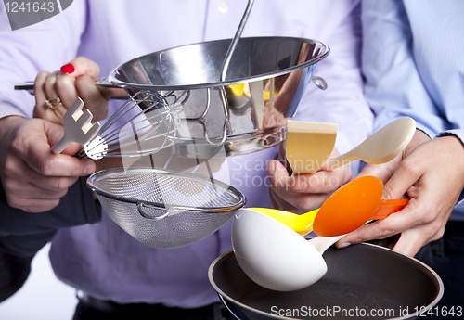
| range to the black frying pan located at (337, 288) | 54 centimetres |
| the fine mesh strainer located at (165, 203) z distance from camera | 56 centimetres |
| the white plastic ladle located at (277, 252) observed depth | 48 centimetres |
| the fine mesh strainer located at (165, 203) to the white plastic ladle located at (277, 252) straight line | 14 centimetres |
